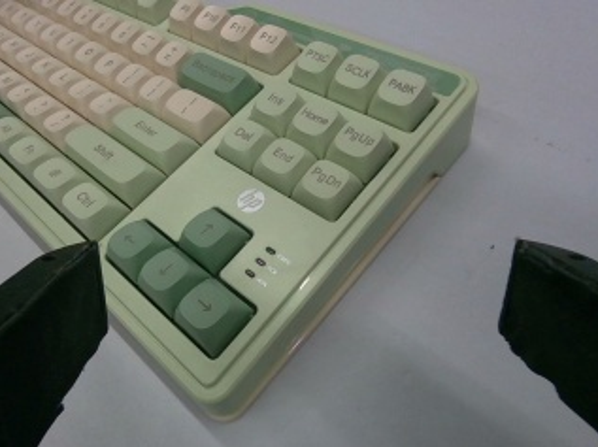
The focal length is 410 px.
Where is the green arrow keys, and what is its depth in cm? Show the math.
Pixel: (180, 268)
Endpoints: (157, 304), (234, 223)
Span in pixels = √((234 − 157)² + (304 − 223)²) = 112 px
Physical span ≈ 3.5 cm
Distance from the camera = focal length × physical span / span in pixels = 410 × 3.5 / 112 = 12.8 cm
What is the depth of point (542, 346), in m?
0.078
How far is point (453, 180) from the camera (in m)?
0.166
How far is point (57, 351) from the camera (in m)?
0.071
